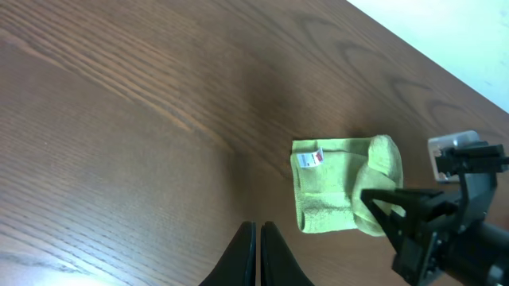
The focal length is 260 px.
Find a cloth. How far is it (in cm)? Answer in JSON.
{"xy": [343, 213], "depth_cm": 34.8}
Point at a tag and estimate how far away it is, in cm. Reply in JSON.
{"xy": [310, 159], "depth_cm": 35.7}
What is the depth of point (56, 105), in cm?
28.3
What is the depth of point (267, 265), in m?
0.06
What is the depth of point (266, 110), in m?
0.36
